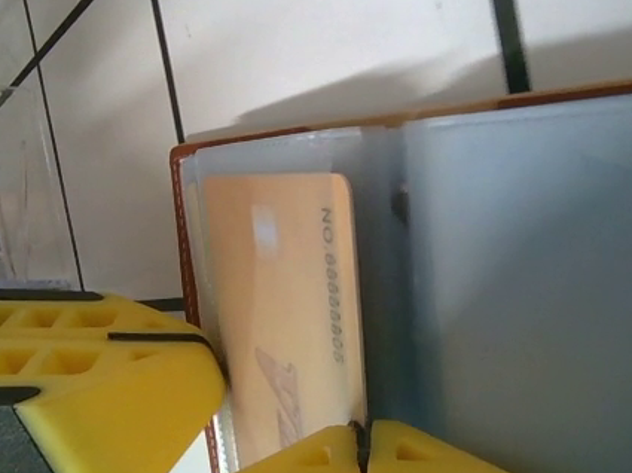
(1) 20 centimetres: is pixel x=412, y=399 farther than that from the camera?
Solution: no
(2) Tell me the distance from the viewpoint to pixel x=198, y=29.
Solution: 15 centimetres
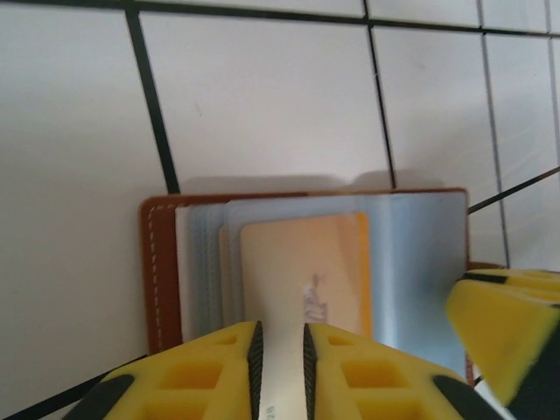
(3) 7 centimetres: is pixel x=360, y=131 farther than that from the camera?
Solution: yes
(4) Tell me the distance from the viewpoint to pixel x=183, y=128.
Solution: 11 centimetres
